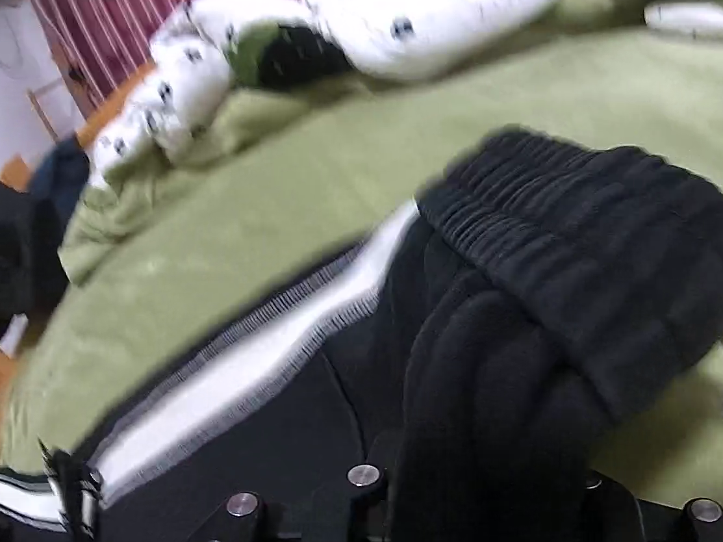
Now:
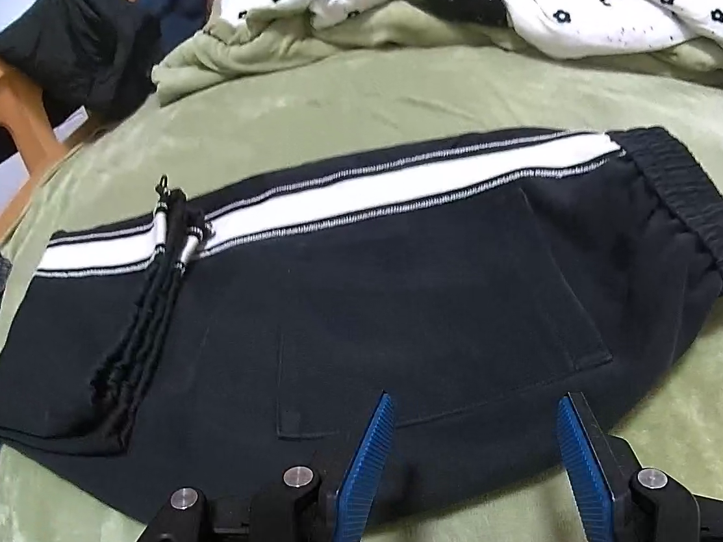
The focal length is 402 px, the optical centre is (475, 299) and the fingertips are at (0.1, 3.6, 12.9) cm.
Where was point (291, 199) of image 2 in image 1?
[136, 429]
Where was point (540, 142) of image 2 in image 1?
[345, 265]
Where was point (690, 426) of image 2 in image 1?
out of view
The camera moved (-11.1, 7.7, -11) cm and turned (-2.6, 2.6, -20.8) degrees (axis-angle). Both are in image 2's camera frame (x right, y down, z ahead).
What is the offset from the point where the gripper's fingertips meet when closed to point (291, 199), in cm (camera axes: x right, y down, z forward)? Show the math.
In image 1: (136, 429)
Lens distortion: too large to triangulate
Estimated depth ≈ 28.6 cm
Right of the camera ≈ -14.4 cm
Down from the camera ≈ -7.9 cm
From the fingertips = (right, down, depth) - fingertips = (-14.4, -7.9, 28.6) - (0.1, 3.6, 12.9) = (-14.5, -11.5, 15.7) cm
If I closed now, would that point be between the fingertips? no
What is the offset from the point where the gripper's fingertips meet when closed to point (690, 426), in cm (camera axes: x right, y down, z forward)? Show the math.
In image 1: out of view, so can't triangulate
Estimated depth ≈ 18.5 cm
Right of the camera ≈ 11.5 cm
Down from the camera ≈ 6.8 cm
From the fingertips = (right, down, depth) - fingertips = (11.5, 6.8, 18.5) - (0.1, 3.6, 12.9) = (11.4, 3.2, 5.6) cm
If I closed now, would that point be between the fingertips? no
